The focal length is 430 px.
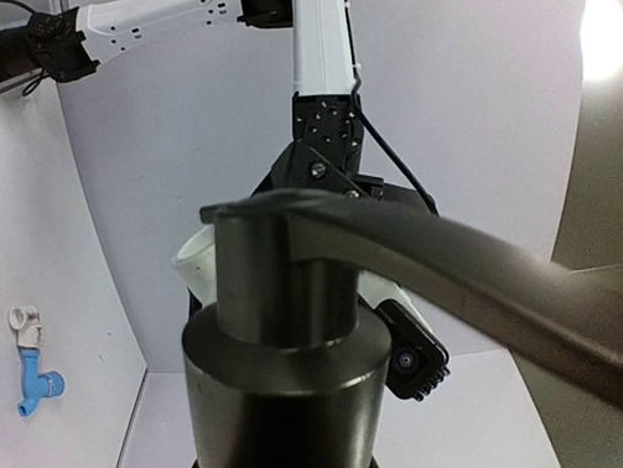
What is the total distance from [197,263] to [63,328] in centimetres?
55.9

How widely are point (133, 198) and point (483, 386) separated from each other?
2.908ft

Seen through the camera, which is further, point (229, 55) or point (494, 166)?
point (494, 166)

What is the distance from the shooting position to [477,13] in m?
0.62

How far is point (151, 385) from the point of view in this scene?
0.97m

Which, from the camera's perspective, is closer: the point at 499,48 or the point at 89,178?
the point at 499,48

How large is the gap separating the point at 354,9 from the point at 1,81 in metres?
0.54

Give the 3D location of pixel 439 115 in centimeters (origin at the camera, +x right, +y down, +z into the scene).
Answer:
(22.7, -20.7, 71.3)

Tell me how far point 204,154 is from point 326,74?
1.382 feet

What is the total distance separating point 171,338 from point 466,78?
0.83 m

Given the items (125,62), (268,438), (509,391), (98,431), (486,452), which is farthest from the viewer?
(509,391)

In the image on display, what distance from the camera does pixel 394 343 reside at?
8.69 inches

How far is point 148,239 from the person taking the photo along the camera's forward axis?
80.4 centimetres

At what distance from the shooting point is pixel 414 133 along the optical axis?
72.8 cm

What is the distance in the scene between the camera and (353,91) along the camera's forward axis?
1.141ft

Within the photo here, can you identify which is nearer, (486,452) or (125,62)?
(125,62)

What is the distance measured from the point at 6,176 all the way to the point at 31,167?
0.213 ft

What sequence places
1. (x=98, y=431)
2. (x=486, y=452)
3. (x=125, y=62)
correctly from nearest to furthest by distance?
(x=125, y=62)
(x=98, y=431)
(x=486, y=452)

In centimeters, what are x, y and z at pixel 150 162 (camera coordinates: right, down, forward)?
(-28.9, -12.8, 72.4)

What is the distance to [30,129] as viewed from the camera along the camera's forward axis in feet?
1.76

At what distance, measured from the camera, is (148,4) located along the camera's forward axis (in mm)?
412

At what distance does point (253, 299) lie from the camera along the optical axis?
5.2 cm

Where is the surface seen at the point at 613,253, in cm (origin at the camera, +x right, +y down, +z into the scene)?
(118.3, 8.5, 138.7)
